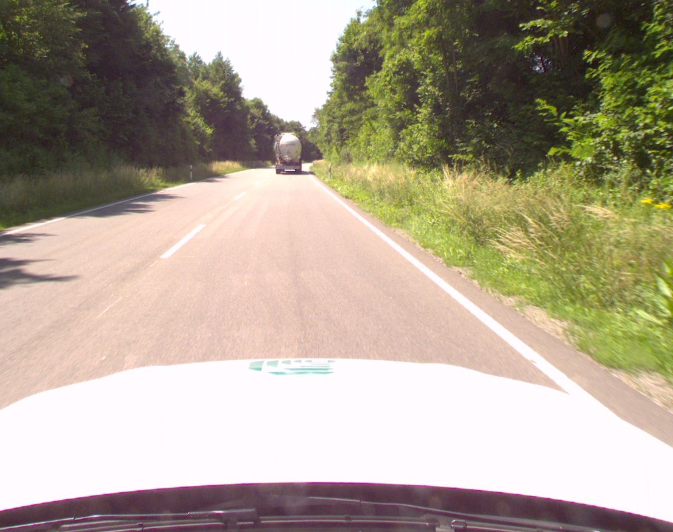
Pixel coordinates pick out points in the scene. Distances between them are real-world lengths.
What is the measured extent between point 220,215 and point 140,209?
3.04 meters

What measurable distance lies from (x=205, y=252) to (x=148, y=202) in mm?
9999

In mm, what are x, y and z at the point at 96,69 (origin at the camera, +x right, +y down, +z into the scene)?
(-16583, -13106, 33942)

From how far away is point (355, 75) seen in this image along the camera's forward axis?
150ft

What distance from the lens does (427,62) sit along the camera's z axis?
2508 centimetres

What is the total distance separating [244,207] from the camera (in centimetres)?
1666

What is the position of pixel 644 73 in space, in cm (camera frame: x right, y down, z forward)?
(650, -408, 1160)

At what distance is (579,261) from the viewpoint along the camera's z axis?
6988 millimetres

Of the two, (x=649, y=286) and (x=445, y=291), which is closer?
(x=649, y=286)

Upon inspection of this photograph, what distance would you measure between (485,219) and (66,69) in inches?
1071

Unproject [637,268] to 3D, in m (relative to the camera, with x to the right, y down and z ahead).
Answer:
(2.83, -0.03, 5.58)

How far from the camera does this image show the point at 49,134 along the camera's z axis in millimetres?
25746

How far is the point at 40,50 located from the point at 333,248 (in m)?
26.1

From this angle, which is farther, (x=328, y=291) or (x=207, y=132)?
(x=207, y=132)

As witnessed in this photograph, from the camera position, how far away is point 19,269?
23.8 ft

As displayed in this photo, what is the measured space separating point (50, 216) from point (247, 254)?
7.96 meters

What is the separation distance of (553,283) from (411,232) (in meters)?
5.49

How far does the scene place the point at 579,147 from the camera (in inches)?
461

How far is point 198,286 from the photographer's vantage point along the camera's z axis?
650 cm

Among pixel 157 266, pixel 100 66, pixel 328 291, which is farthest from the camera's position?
pixel 100 66

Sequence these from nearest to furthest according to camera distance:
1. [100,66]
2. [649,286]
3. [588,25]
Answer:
[649,286]
[588,25]
[100,66]

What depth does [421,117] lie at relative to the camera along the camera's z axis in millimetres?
24743

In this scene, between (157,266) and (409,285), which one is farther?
(157,266)
